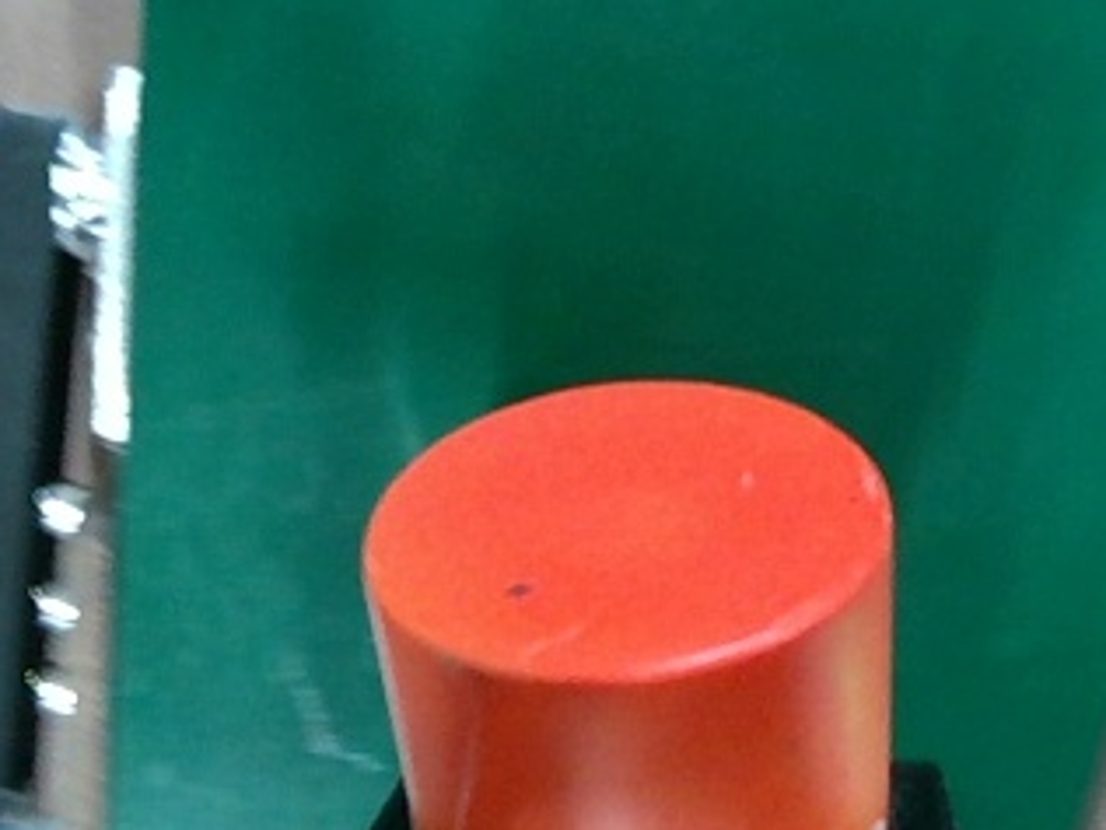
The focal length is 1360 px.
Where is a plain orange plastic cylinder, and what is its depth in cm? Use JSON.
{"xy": [628, 583], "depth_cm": 11.1}
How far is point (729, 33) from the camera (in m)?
0.167
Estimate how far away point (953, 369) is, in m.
0.189
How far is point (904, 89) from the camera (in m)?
0.174
